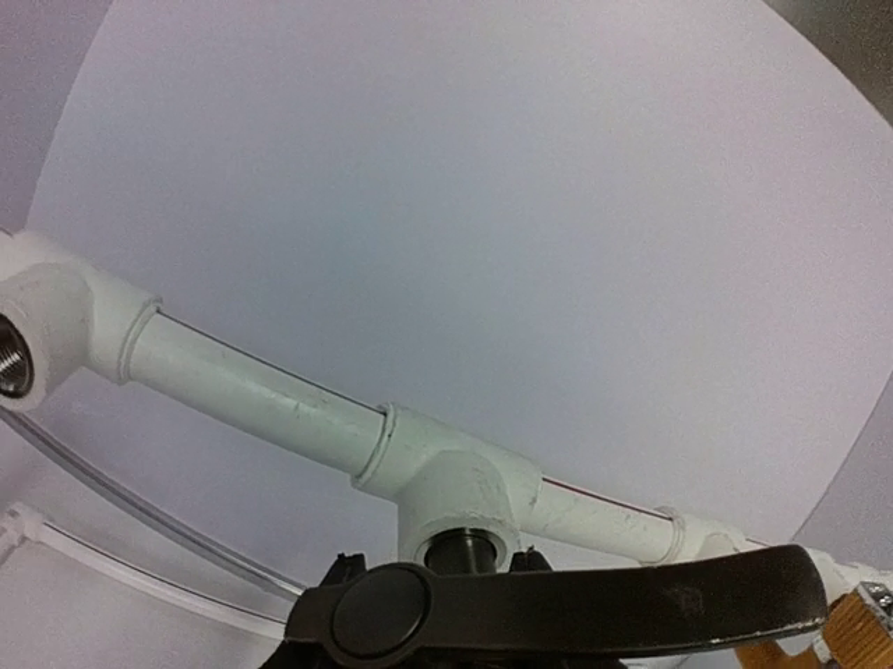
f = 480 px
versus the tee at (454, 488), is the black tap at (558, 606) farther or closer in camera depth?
Closer
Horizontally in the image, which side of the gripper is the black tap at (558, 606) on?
Right
